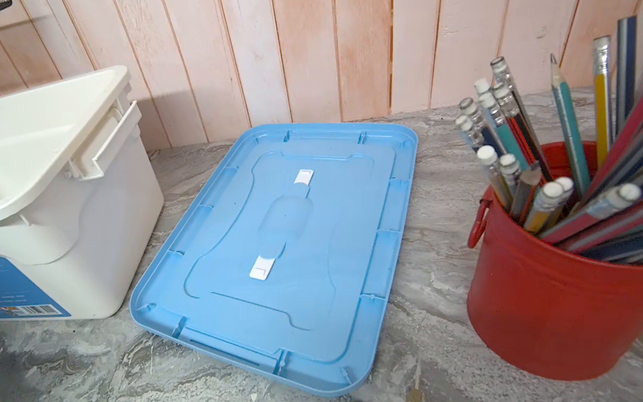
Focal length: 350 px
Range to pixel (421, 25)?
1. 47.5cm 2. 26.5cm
1.
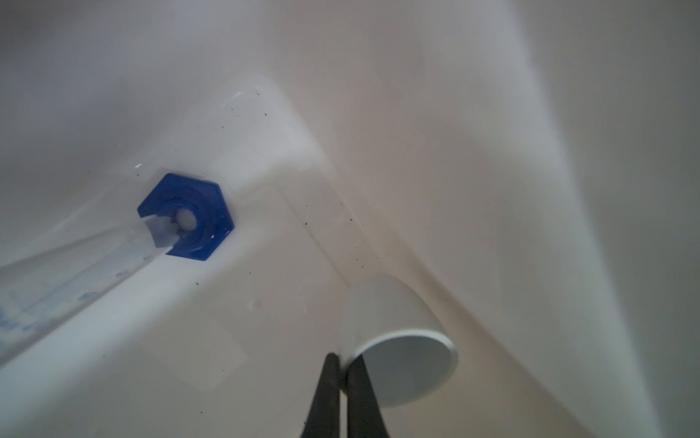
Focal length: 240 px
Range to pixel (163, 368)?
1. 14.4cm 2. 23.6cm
1.
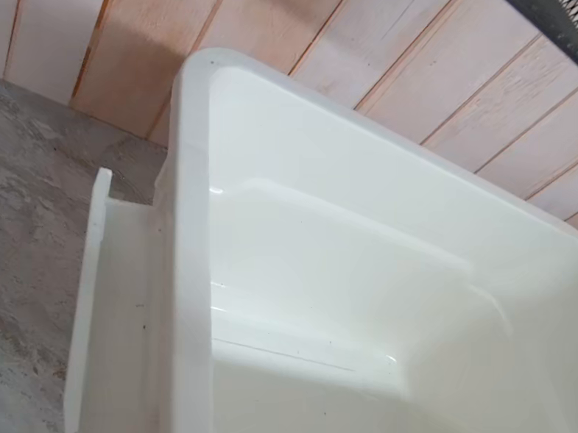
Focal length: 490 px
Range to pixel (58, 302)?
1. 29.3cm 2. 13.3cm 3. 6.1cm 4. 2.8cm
1.
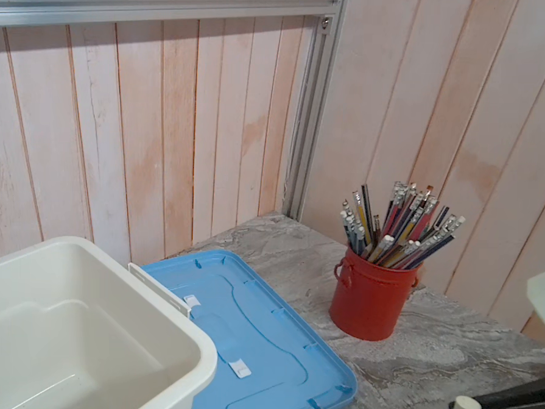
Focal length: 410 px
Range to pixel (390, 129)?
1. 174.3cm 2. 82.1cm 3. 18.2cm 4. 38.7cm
2.
